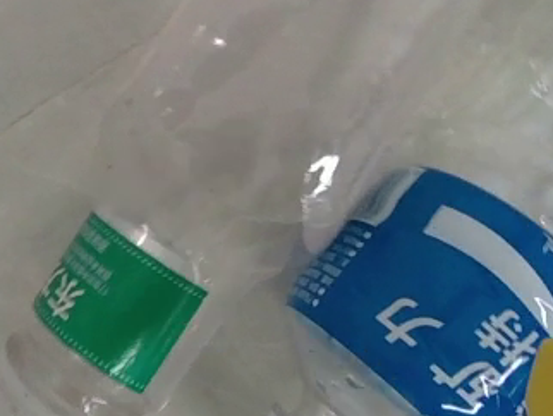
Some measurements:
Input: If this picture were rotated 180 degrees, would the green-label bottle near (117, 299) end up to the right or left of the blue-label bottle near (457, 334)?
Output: right
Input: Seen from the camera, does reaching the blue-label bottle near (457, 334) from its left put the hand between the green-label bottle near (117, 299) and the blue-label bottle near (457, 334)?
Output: yes
